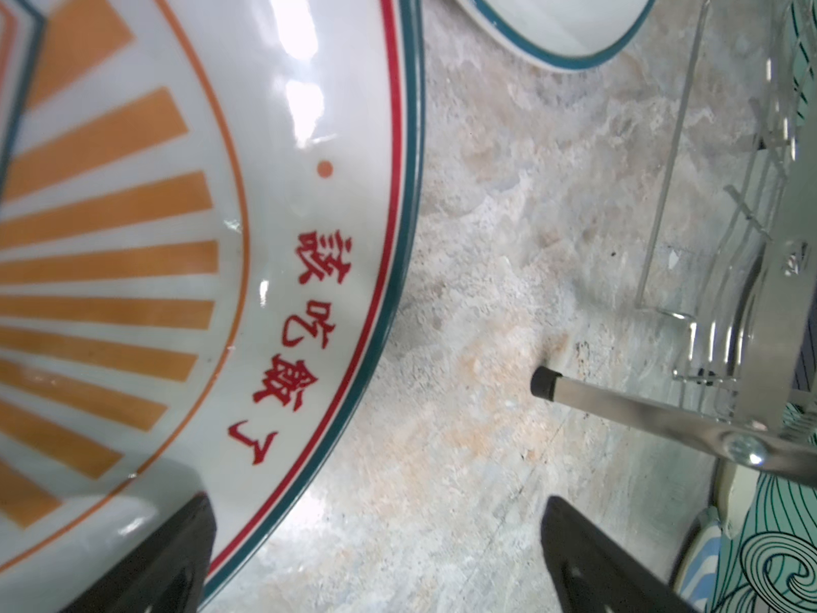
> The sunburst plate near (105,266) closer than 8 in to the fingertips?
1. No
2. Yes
2
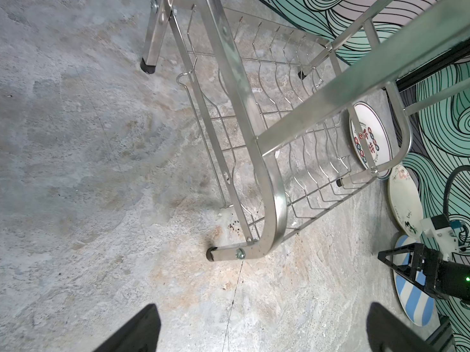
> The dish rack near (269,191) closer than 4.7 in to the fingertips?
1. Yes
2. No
1
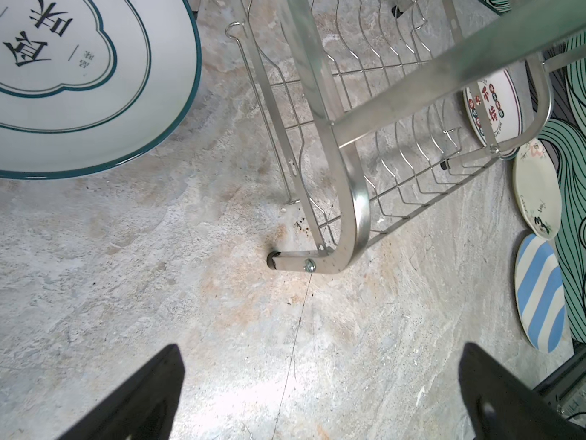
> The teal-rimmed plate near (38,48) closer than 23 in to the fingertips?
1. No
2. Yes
2
